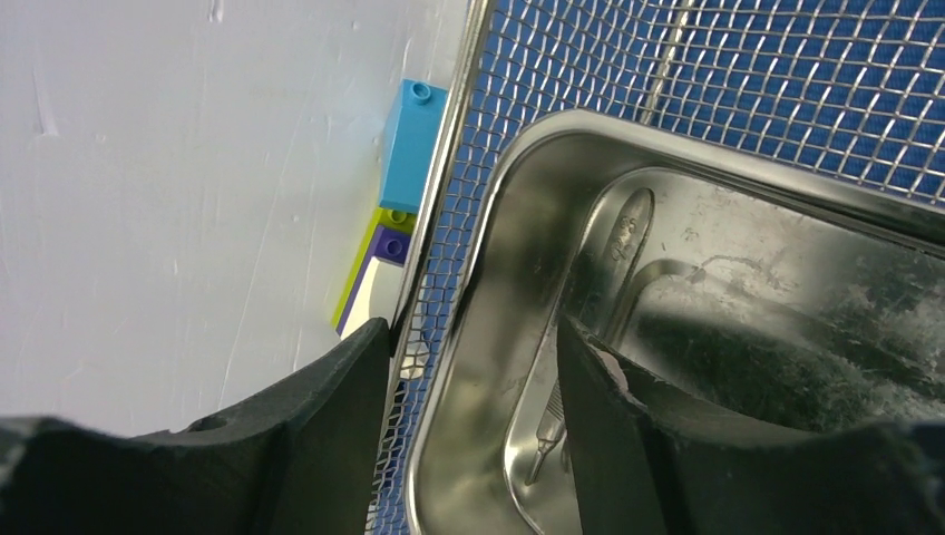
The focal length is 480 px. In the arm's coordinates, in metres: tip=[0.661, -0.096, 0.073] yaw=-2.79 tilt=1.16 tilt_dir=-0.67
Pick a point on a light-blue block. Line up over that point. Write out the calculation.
Light-blue block: pixel (415, 117)
Where the gripper would land: (558, 321)
Offset right in the image ≈ -0.066 m
Offset up in the image ≈ 0.087 m
Image right, in the arm's axes = (cos(yaw), sin(yaw)) = (cos(-2.79), sin(-2.79)) = (-0.939, -0.344)
Image up, in the arm's axes = (-sin(yaw), cos(yaw)) = (0.344, -0.939)
Move = offset right × image right + offset up × image up = -0.066 × (-0.939, -0.344) + 0.087 × (0.344, -0.939) = (0.092, -0.059) m
New position = tip + move = (0.661, -0.096) + (0.092, -0.059) = (0.753, -0.155) m
Length of the move = √(0.092² + (-0.059)²) = 0.109 m
Lined up to begin with (within 0.02 m)? 0.109 ≥ 0.02, so no
